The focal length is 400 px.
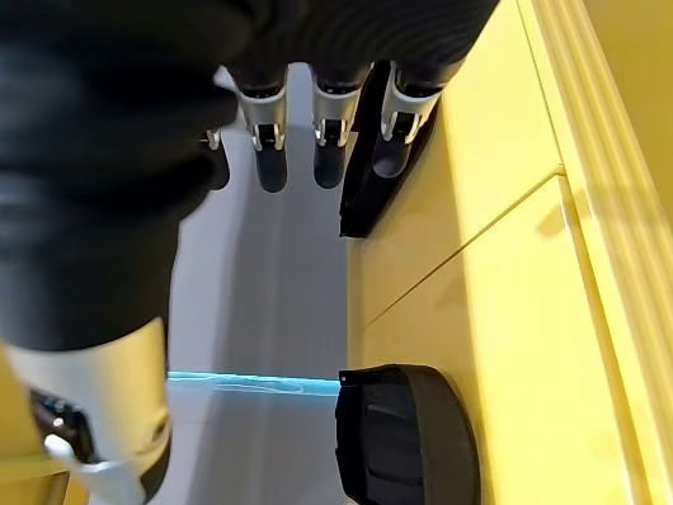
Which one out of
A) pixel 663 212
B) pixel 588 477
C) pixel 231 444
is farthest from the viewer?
pixel 231 444

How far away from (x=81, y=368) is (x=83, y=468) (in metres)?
0.02

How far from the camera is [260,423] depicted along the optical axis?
0.74 metres

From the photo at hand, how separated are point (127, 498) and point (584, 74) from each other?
0.928 feet

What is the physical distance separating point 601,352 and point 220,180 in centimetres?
19.4

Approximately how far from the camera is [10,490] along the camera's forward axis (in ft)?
1.20

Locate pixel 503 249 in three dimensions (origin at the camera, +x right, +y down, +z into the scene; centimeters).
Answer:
(10.1, -0.2, 25.0)

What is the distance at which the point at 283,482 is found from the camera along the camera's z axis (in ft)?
2.32

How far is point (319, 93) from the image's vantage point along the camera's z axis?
0.14 metres

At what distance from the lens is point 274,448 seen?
72.8cm

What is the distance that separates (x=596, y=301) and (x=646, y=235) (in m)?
0.04

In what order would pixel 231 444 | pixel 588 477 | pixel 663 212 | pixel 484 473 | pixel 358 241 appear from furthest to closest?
pixel 231 444
pixel 358 241
pixel 484 473
pixel 663 212
pixel 588 477

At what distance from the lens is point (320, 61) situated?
0.08m

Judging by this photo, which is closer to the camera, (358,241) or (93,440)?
(93,440)

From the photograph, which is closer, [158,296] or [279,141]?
[158,296]

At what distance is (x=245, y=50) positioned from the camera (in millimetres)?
71

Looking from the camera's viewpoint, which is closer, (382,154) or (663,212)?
(382,154)

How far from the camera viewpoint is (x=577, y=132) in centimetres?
21.4

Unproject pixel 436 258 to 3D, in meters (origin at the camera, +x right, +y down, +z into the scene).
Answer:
(0.081, 0.005, 0.333)

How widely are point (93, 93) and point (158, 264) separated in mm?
26

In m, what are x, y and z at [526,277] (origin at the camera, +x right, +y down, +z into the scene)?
(0.104, 0.014, 0.228)

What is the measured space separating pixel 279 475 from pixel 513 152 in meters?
0.68

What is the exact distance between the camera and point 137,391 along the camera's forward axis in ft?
0.23
